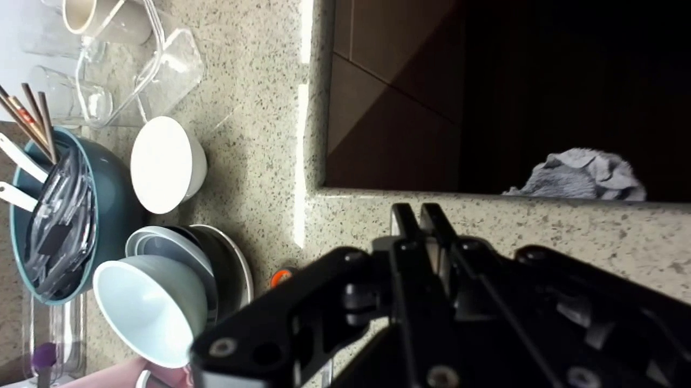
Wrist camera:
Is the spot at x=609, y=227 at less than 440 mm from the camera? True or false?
True.
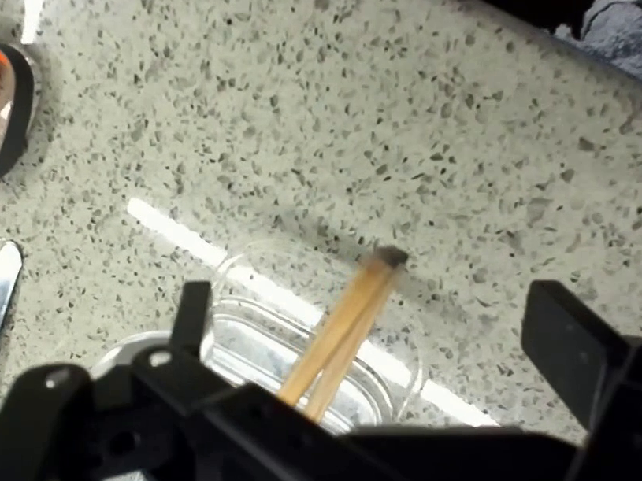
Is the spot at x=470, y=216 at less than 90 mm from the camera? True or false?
False.
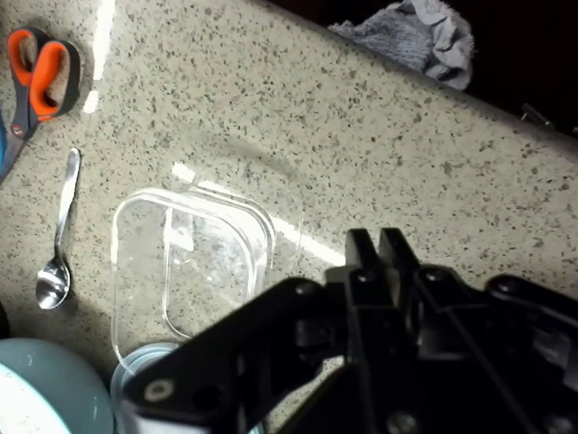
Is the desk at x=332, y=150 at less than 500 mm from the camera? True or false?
True.
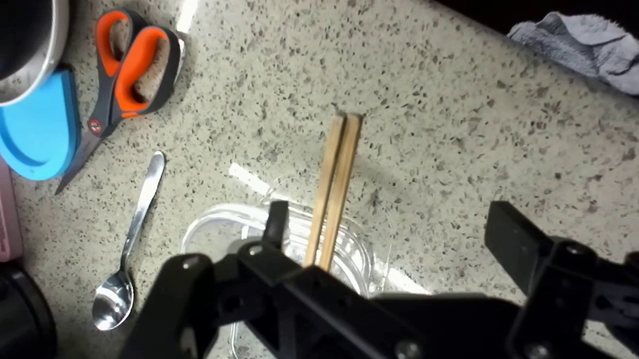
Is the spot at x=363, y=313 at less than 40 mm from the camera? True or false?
False.
